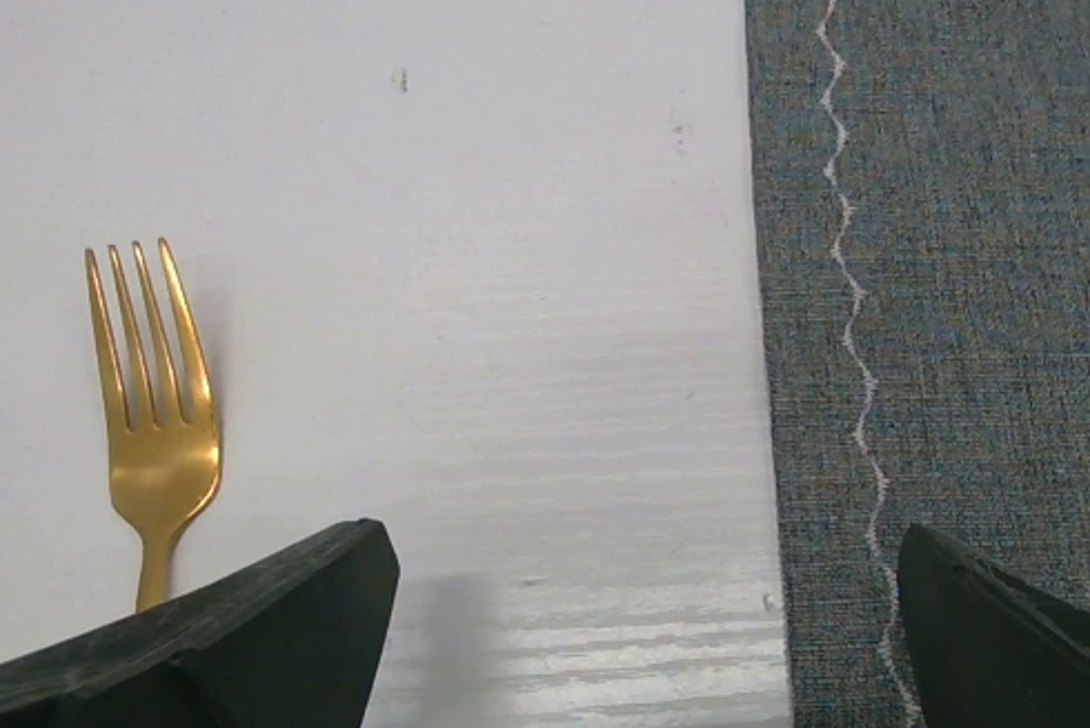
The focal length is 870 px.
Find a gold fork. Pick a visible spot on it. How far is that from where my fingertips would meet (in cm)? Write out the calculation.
Where the fingertips would meet: at (641, 537), depth ~ 15.0 cm
Gold fork: at (165, 450), depth ~ 19.5 cm
Forward = object depth - fingertip depth = 19.5 - 15.0 = 4.5 cm
Right of the fingertips ~ -10.9 cm
Down from the fingertips ~ -1.4 cm
Straight-line distance = sqrt(forward**2 + right**2 + down**2) = sqrt(4.5**2 + (-10.9)**2 + (-1.4)**2) = 11.9 cm
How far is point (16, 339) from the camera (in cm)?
21.2
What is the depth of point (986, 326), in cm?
20.1
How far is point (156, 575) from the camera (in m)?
0.19
